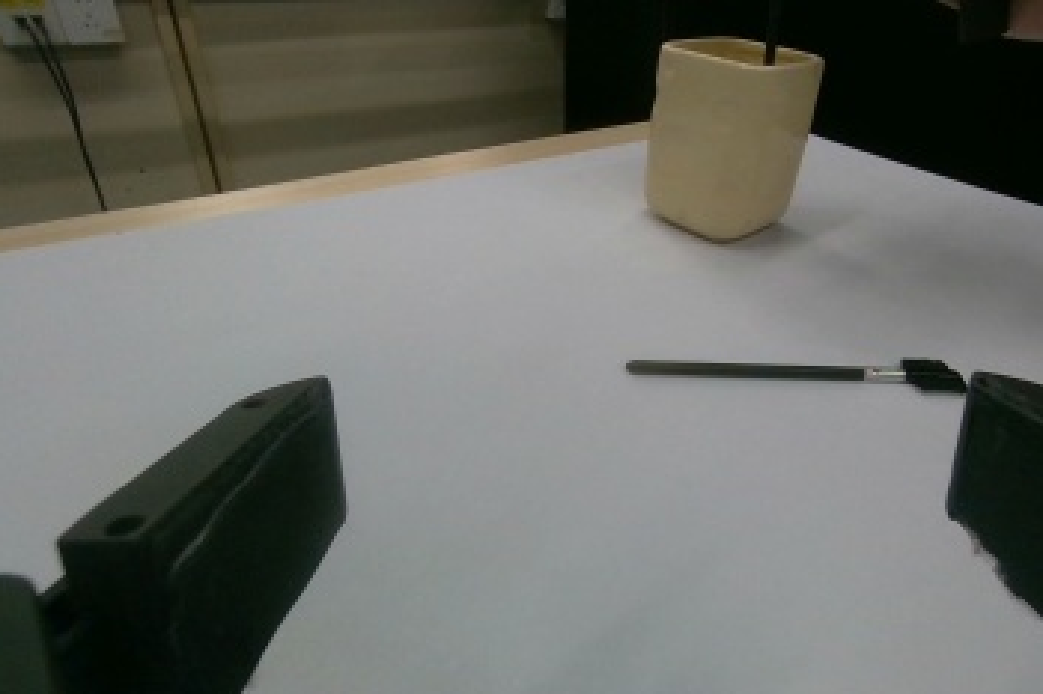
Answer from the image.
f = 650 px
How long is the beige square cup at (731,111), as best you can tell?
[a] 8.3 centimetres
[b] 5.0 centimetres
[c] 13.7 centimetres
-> c
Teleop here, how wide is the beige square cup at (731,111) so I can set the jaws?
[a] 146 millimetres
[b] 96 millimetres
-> b
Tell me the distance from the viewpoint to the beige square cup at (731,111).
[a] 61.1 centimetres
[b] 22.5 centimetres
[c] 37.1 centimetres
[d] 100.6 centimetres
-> c
